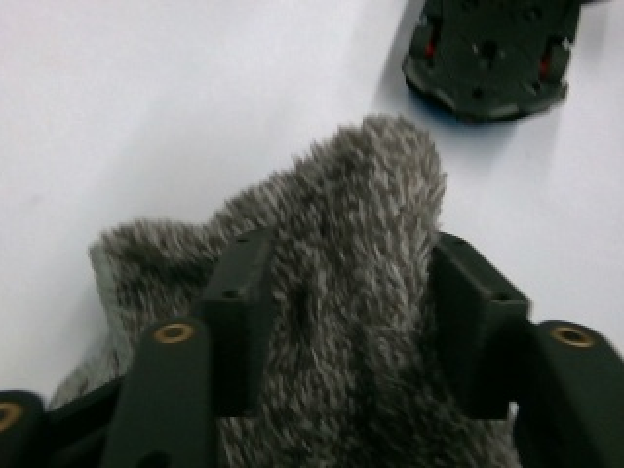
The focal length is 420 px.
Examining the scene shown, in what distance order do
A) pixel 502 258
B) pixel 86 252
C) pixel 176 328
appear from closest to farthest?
pixel 176 328 < pixel 86 252 < pixel 502 258

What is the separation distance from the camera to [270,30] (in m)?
0.210

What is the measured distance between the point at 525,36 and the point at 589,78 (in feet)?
0.228

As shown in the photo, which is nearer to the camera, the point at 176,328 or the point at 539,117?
the point at 176,328

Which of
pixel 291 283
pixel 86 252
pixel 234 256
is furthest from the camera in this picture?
pixel 86 252

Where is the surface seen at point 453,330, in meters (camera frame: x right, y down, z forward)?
(0.029, 0.020, 0.086)

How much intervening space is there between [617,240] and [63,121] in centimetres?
25.2

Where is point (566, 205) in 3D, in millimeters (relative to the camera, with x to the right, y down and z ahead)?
(118, -13, 196)

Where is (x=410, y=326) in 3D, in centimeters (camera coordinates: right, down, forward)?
(2.1, 2.0, 9.0)

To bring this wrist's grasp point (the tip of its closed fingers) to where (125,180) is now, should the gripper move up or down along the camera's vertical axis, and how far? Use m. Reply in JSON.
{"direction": "up", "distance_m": 0.030}

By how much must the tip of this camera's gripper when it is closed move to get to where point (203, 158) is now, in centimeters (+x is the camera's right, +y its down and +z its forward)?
(-5.5, -4.0, 6.8)

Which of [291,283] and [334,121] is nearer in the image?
[291,283]

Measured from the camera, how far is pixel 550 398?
0.061 metres

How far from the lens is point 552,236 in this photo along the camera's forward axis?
0.190 meters

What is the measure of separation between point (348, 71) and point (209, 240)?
0.411ft

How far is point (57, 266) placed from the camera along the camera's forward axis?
0.524ft

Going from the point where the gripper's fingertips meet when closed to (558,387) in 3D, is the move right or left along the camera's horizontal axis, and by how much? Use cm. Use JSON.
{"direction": "right", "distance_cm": 2.6}

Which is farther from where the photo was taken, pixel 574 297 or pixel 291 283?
pixel 574 297

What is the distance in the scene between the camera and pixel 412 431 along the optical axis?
90 millimetres

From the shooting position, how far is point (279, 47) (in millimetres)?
207

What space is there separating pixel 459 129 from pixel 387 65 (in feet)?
0.158

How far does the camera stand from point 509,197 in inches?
7.63

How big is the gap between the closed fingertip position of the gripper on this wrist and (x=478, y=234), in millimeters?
97

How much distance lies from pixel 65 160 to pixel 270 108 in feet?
0.296

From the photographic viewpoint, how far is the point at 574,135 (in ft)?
0.691

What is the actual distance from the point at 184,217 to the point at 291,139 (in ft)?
0.192

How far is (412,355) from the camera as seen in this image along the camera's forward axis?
90 millimetres
